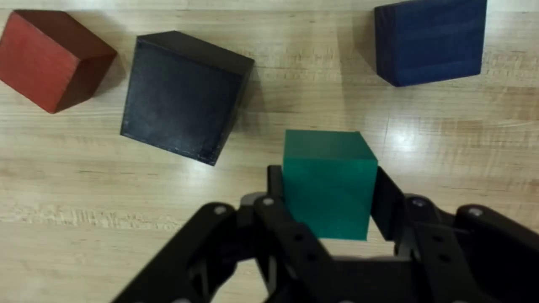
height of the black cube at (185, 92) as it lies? It stands 7.0 centimeters high.
